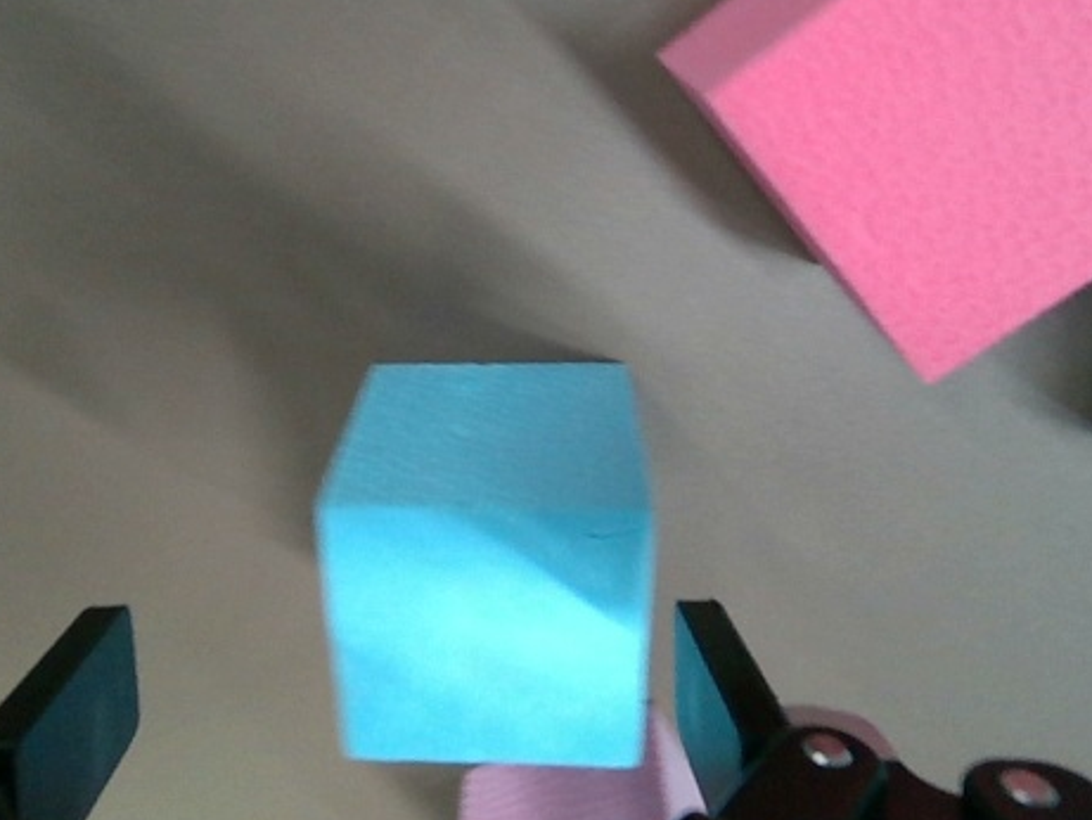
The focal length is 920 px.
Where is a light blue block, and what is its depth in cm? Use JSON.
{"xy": [486, 501], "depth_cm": 16.2}
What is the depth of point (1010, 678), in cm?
23.2
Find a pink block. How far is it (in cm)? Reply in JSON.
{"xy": [965, 81], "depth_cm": 12.7}
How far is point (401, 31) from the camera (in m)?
0.187
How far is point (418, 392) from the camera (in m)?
0.199
